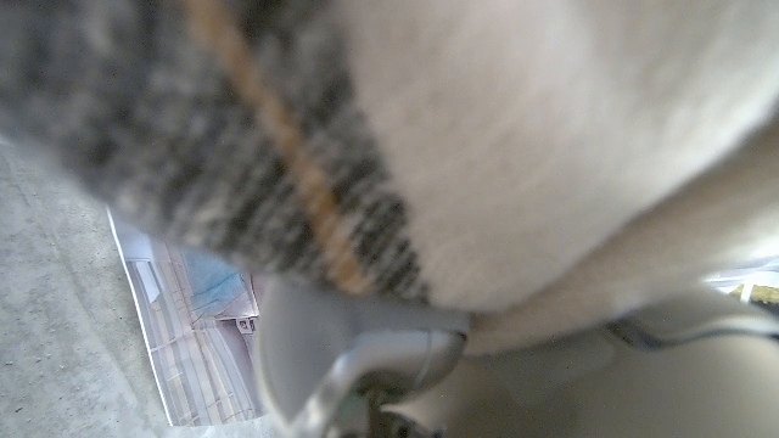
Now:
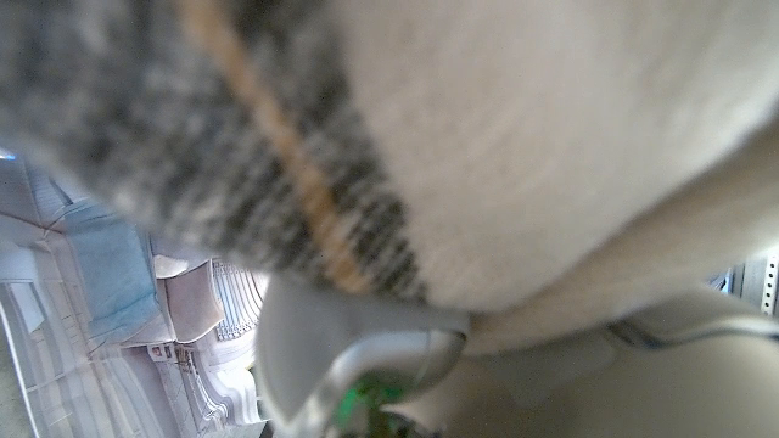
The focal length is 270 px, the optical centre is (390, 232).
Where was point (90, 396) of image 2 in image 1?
[194, 359]
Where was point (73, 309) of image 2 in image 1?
[179, 285]
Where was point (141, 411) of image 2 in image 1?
[233, 376]
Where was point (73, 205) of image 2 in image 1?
hidden
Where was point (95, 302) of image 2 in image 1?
[195, 279]
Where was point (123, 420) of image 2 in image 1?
[219, 382]
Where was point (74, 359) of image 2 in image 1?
[182, 328]
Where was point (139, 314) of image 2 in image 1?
[228, 291]
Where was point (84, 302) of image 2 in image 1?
[187, 279]
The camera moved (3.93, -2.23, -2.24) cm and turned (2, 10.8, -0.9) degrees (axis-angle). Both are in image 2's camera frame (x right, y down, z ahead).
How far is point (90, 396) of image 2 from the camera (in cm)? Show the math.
Match in image 1: (194, 359)
Lens distortion: small, but non-square pixels can throw off triangulation
Estimated depth ≈ 72.8 cm
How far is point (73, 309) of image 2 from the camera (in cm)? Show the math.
Match in image 1: (179, 285)
Lens distortion: small
Corrected for the turn = (179, 285) rotated by (-2, -10.8, 0.9) degrees = (78, 302)
Disparity in y = 302 - 309 = -7 px, too small to triangulate
Estimated depth ≈ 69.9 cm
